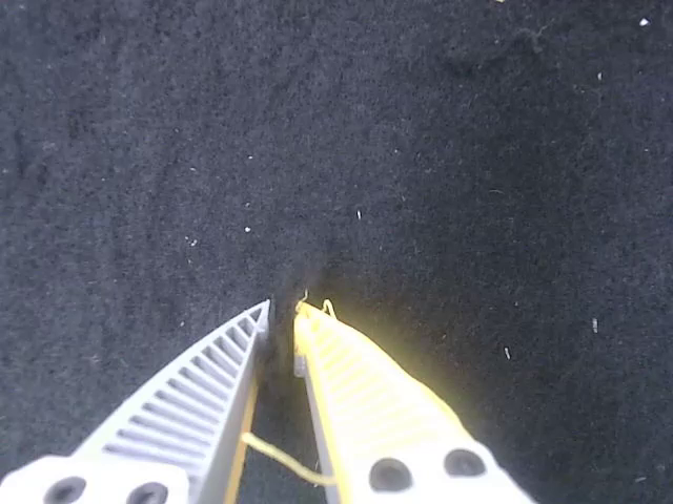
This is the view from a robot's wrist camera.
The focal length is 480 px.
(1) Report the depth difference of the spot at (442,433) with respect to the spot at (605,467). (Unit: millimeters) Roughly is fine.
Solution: -59
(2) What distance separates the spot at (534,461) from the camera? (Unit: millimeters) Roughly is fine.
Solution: 138
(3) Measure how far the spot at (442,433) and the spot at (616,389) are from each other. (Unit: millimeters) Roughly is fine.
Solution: 91
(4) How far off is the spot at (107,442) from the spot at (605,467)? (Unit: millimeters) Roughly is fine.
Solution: 136
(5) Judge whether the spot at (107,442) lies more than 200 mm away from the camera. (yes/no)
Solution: No.
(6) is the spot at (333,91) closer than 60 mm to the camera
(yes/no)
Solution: No.
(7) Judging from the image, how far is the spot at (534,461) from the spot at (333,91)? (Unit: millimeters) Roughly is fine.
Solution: 122
